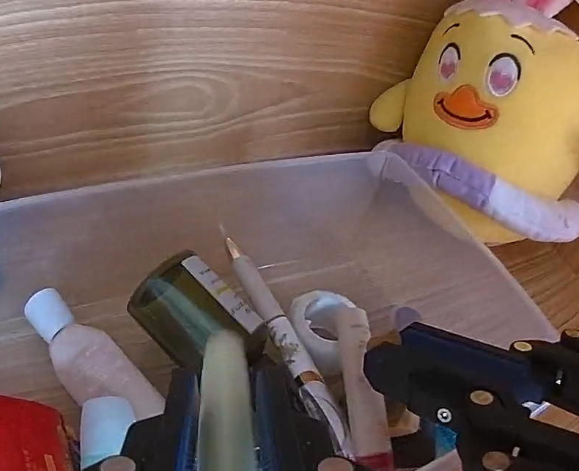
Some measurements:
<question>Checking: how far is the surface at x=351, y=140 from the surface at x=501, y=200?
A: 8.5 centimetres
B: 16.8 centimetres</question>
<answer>B</answer>
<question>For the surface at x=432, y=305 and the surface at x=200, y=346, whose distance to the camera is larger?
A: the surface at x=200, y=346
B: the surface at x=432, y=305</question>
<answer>B</answer>
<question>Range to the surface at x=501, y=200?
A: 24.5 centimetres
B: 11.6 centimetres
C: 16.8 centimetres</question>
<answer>A</answer>
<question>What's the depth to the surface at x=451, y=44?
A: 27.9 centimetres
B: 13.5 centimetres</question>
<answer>A</answer>
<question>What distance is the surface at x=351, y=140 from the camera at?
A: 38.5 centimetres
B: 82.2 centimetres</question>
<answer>A</answer>
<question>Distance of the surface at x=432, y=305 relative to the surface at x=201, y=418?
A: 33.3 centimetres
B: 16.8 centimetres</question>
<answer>B</answer>
